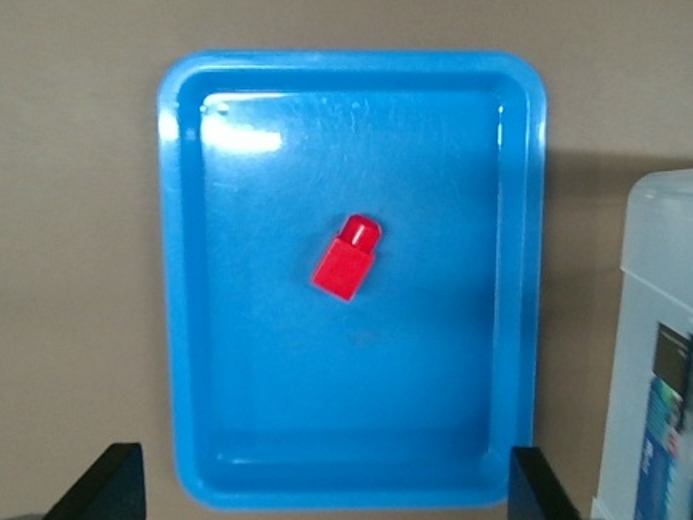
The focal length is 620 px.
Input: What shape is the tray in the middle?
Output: It is a rectangle with rounded corners.
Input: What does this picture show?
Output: A small red plastic piece lies in a blue tray on a tan surface, with part of a clear container to the right and dark gripper fingers at the bottom.
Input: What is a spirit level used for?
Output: It is used to check whether a surface is perfectly horizontal or vertical.
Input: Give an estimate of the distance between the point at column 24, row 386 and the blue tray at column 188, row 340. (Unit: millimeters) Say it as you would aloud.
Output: One hundred forty millimetres.
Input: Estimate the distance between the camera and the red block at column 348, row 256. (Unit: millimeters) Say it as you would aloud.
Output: Four hundred thirty-five millimetres.
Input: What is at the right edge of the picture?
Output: A clear plastic container
